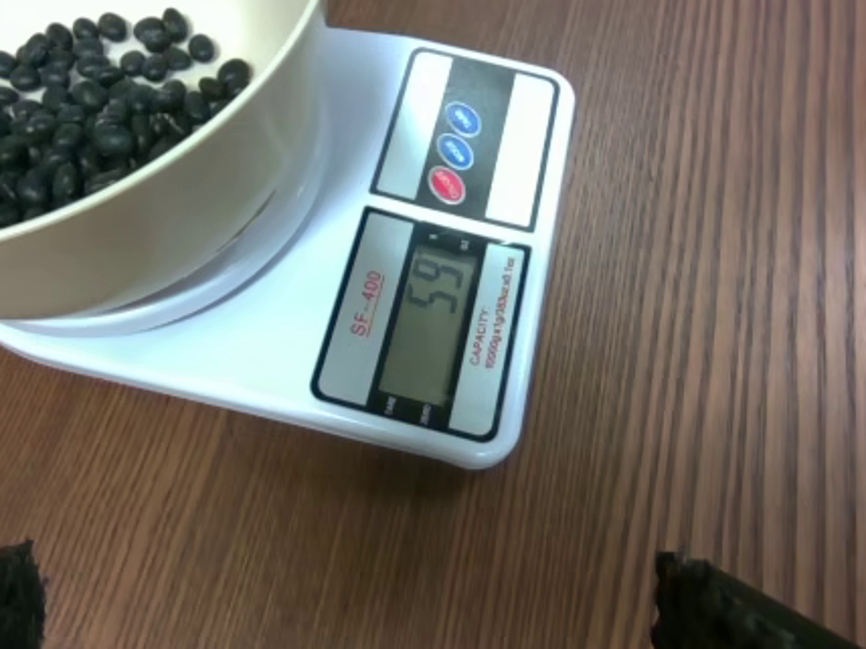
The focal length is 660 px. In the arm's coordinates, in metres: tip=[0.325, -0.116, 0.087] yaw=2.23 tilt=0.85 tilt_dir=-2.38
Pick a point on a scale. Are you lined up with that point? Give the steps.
Scale: pixel (351, 326)
Going straight down, the gripper lands at: (399, 607)
Offset right in the picture ≈ -0.014 m
Offset up in the picture ≈ 0.079 m
Picture right, in the arm's axes = (cos(yaw), sin(yaw)) = (cos(2.23), sin(2.23)) = (-0.612, 0.790)
Picture up, in the arm's axes = (-sin(yaw), cos(yaw)) = (-0.790, -0.612)
Move = offset right * picture right + offset up * picture up = -0.014 * (-0.612, 0.790) + 0.079 * (-0.790, -0.612) = (-0.054, -0.059) m
New position = tip + move = (0.325, -0.116) + (-0.054, -0.059) = (0.271, -0.175) m
Length of the move = sqrt((-0.054)^2 + (-0.059)^2) = 0.080 m
Lined up (within 0.02 m)? 0.080 >= 0.02, so no
